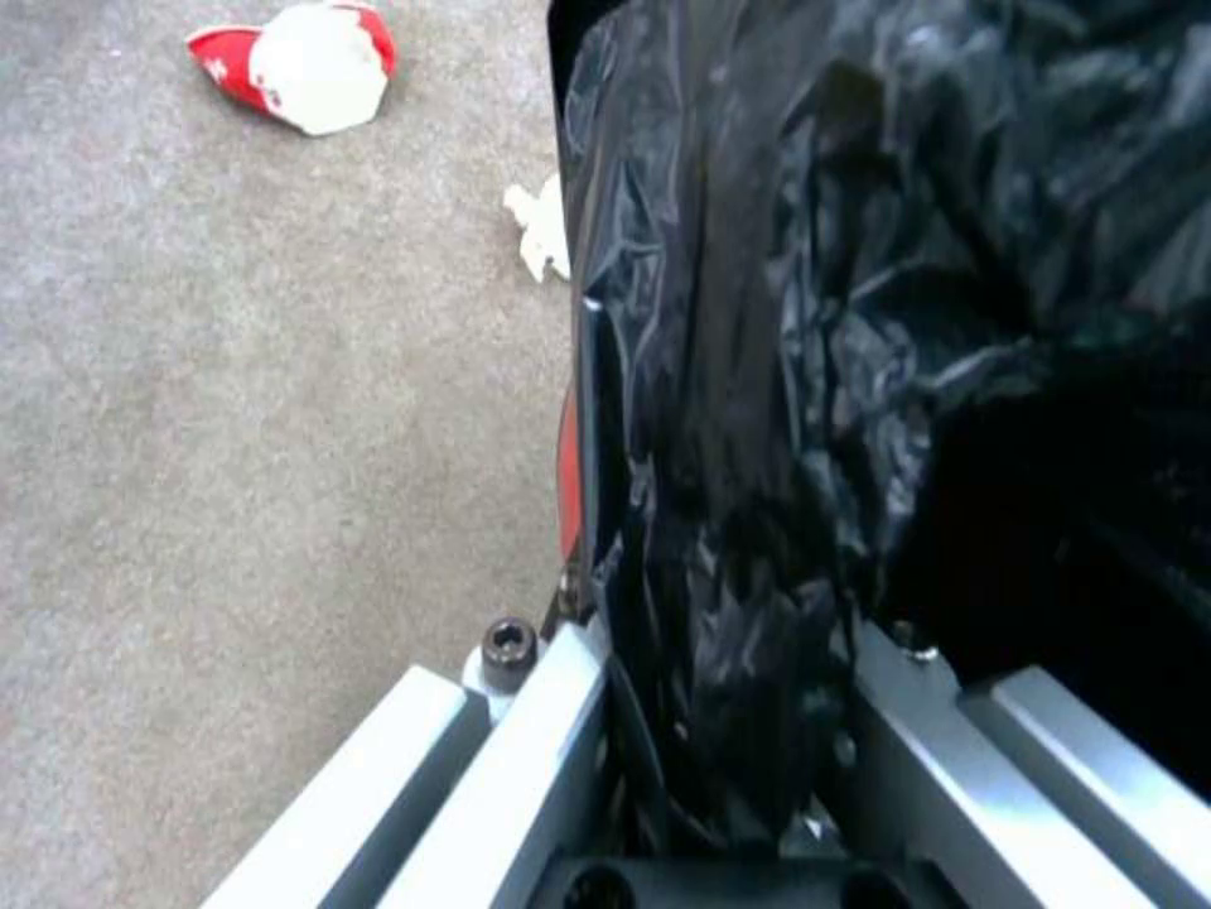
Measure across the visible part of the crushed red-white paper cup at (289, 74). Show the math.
Actual span ≈ 14.2 cm
Opposite edges: (225, 92), (394, 47)
Apparent span = √((394 - 225)² + (92 - 47)²) = 175 px
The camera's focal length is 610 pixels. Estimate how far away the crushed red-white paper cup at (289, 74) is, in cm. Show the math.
Distance from the camera = focal length × actual span / apparent span = 610 × 14.2 / 175 = 49.5 cm
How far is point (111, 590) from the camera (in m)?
0.351
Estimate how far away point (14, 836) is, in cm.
29.8
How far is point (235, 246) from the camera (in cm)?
46.5
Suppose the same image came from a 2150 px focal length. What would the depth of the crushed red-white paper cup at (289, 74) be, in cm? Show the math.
Distance from the camera = focal length × actual span / apparent span = 2150 × 14.2 / 175 = 174.5 cm
